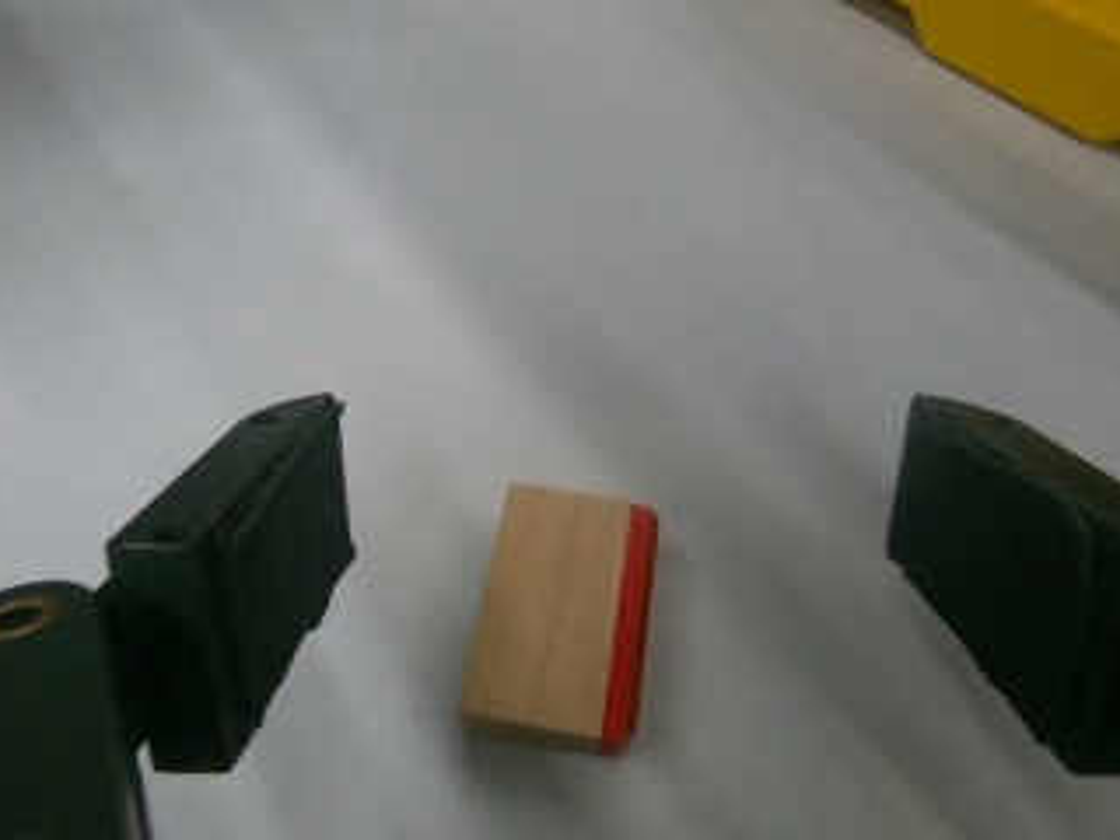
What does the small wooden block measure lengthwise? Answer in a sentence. It's about 35 mm long.
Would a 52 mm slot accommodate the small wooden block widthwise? yes
